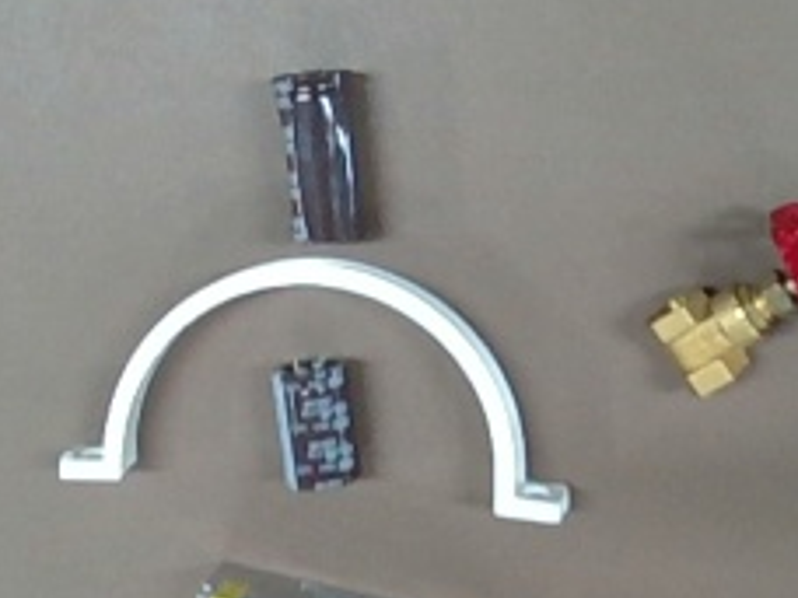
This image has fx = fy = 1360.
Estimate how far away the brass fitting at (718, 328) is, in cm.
49.0
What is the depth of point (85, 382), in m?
0.55
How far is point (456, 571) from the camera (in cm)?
55.3
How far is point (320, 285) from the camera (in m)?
0.51
